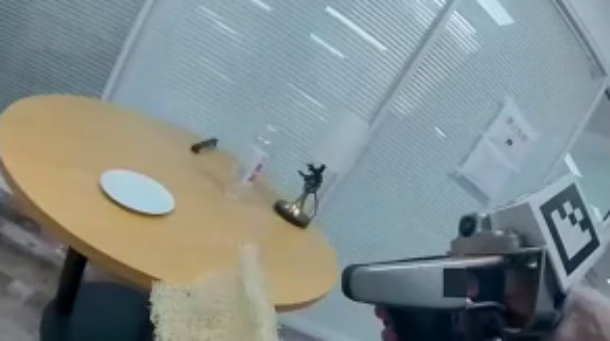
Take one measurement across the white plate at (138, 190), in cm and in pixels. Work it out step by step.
True size ≈ 16.2 cm
Edge pixels: (102, 175), (171, 209)
Size in pixels = √((171 - 102)² + (209 - 175)²) = 77 px
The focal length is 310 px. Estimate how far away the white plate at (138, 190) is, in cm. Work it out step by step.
Depth = focal length × true size / size in pixels = 310 × 16.2 / 77 = 65.2 cm
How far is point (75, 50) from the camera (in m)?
1.214
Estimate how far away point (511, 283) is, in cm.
19.1
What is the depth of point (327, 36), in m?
1.260
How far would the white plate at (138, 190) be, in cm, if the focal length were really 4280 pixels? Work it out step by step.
Depth = focal length × true size / size in pixels = 4280 × 16.2 / 77 = 900.5 cm
